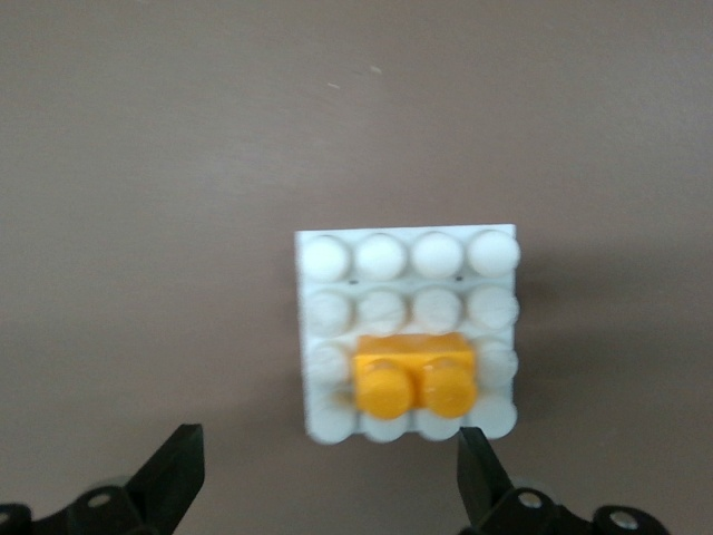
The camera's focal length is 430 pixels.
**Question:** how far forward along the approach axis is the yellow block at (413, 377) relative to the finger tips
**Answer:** Approx. 5.8 centimeters

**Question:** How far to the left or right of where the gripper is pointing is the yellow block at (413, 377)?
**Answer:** Right: 3.8 centimeters

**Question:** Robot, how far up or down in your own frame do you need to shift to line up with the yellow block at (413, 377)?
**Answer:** Up: 0.3 centimeters

